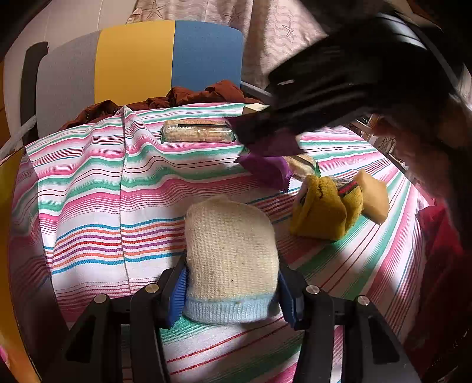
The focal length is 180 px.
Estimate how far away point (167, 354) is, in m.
0.070
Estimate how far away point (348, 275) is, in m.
0.130
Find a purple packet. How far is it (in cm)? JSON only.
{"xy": [273, 172], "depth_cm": 18.9}
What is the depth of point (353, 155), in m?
0.364
